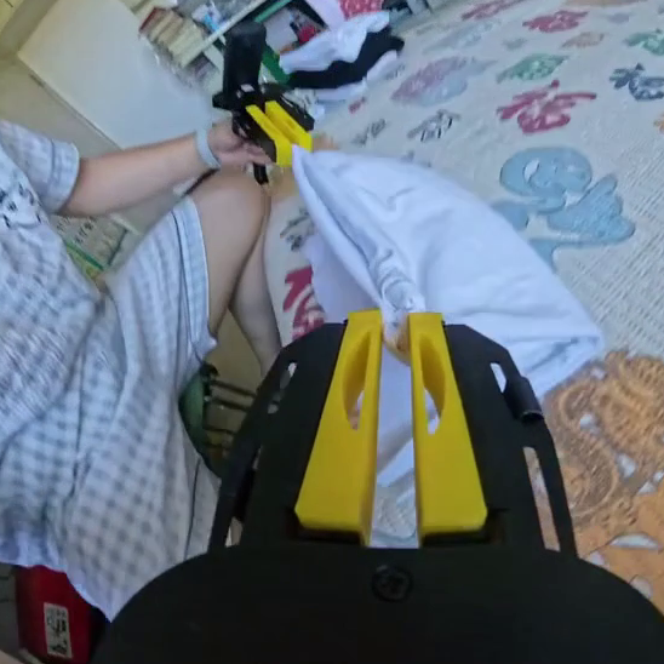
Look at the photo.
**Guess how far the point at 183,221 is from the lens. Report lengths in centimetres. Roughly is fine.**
around 48 centimetres

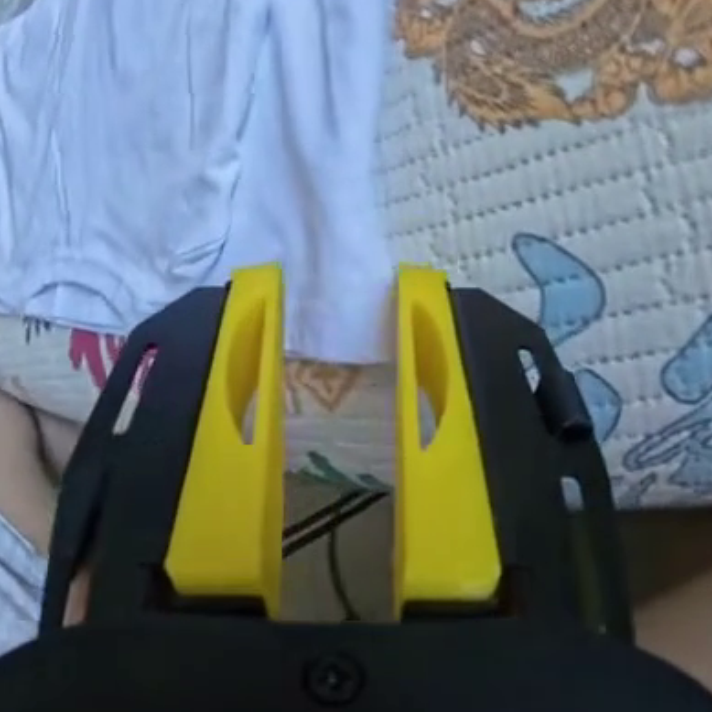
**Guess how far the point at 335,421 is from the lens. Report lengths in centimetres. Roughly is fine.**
around 20 centimetres

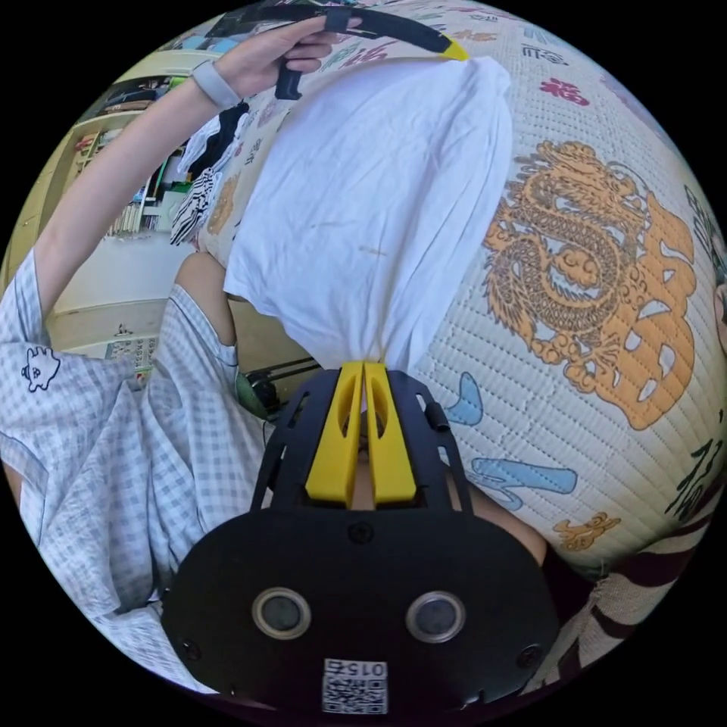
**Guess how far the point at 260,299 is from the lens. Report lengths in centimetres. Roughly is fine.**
around 22 centimetres

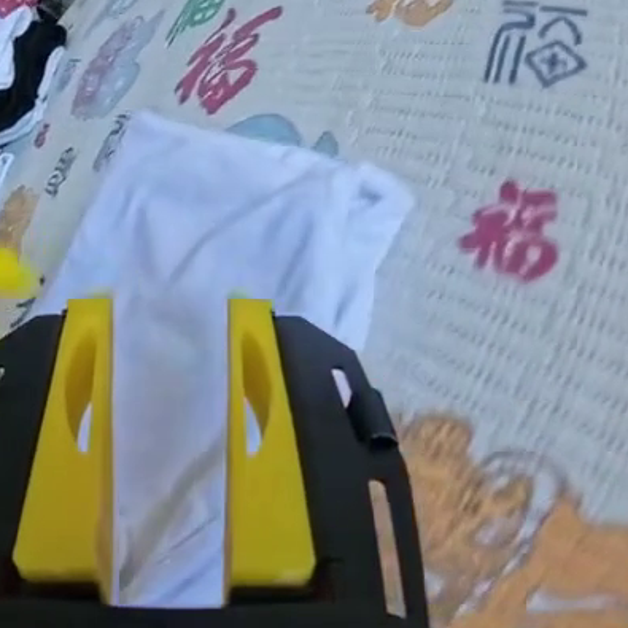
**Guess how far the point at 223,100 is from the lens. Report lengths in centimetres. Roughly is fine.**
around 31 centimetres

